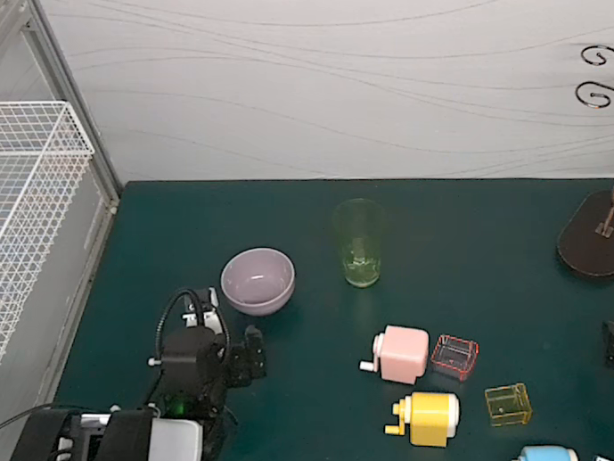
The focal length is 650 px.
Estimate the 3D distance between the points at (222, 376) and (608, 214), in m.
0.684
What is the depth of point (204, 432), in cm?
70.0
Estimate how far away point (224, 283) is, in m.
1.019
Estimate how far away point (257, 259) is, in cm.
103.5
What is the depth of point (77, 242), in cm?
117.1
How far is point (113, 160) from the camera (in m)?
1.225
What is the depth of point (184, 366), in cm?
72.8
